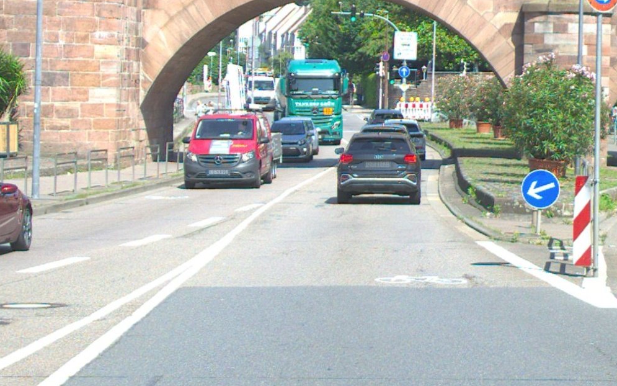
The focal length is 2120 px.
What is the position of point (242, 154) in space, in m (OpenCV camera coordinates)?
(-1.66, -0.97, 53.39)

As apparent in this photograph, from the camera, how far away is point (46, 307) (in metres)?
19.2

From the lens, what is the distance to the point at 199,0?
65.4 meters

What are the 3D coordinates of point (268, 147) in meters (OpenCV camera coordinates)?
(-1.00, -1.15, 53.48)

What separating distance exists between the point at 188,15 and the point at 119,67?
17.0ft

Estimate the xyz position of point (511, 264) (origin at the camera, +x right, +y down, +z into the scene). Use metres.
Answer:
(2.47, 0.86, 25.78)

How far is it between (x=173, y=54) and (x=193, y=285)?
44.3 m

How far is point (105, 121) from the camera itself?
6101cm

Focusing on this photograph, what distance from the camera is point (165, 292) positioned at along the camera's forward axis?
20.8 meters

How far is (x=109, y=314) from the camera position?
59.7 feet

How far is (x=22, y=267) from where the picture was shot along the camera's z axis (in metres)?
25.0

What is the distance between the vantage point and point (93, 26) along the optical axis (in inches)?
2387

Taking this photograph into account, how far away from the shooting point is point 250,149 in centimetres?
5342

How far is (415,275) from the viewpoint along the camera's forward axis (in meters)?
23.6
